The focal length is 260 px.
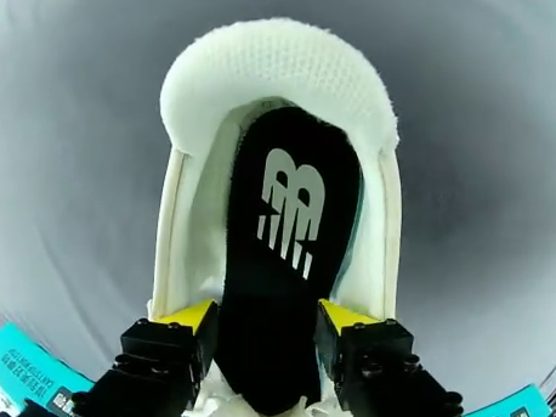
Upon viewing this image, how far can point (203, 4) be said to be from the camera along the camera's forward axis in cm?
12.6

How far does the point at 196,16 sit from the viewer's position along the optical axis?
0.128 m

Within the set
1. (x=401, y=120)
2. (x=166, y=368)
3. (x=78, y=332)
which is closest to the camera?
(x=166, y=368)

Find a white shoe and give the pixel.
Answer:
(271,71)

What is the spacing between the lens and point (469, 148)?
139 millimetres

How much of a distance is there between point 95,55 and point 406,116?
23.3cm

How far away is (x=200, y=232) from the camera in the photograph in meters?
0.108

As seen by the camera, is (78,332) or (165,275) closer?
(165,275)

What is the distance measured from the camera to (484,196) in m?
0.146

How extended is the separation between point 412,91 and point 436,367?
0.261m

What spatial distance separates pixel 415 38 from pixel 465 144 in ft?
0.258

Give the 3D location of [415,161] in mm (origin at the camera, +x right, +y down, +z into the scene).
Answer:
(88, -30, 145)

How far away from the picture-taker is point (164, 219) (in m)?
0.088

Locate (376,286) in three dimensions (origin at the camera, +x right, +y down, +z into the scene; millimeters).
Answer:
(39, 30, 92)

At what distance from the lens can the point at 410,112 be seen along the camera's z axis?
13.7cm

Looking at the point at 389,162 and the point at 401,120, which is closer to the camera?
the point at 389,162

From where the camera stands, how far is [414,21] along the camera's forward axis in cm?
11.9

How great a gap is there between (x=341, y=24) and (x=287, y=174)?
0.343 feet
